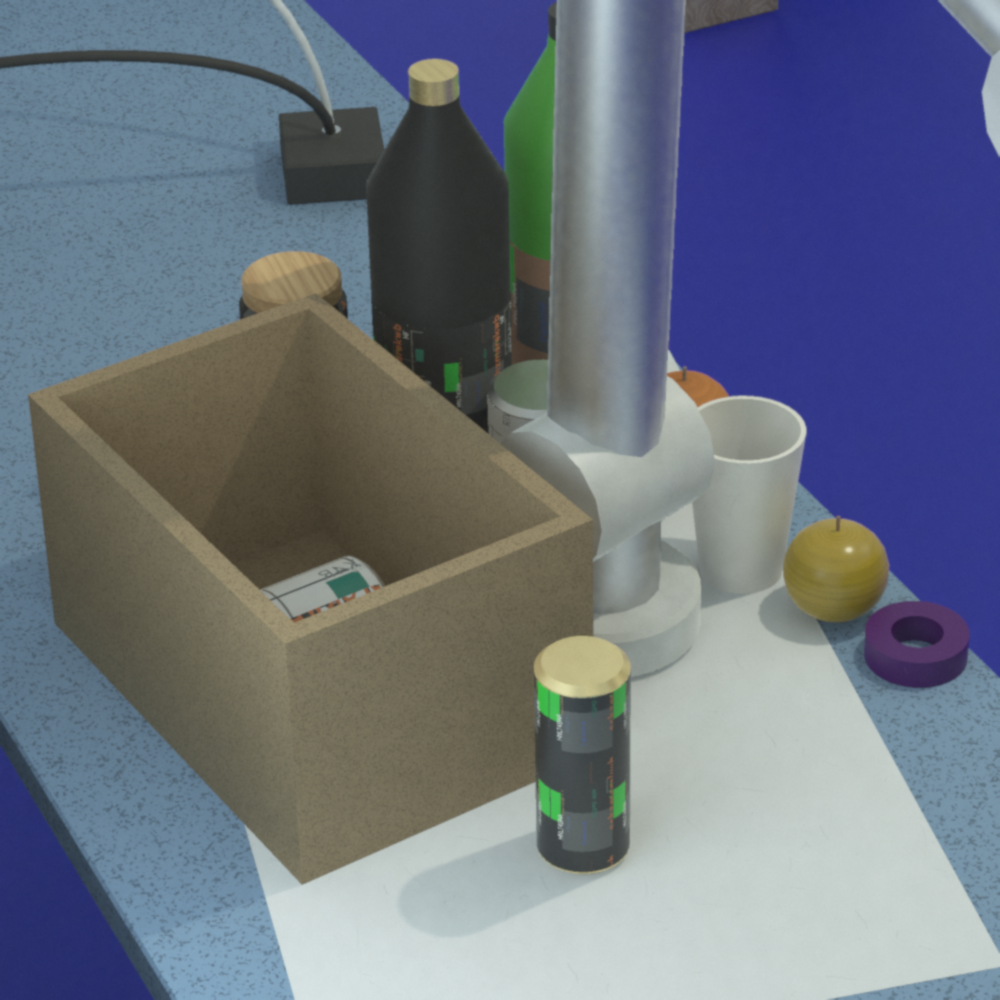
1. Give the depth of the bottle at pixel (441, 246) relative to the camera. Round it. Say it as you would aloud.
two hundred five centimetres
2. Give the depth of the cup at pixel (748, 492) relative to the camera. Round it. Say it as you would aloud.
two hundred six centimetres
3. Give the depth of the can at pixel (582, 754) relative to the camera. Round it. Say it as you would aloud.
one hundred eighty-five centimetres
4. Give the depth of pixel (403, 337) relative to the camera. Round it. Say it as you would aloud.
two hundred ten centimetres
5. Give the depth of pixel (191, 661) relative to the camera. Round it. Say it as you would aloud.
one hundred ninety-three centimetres
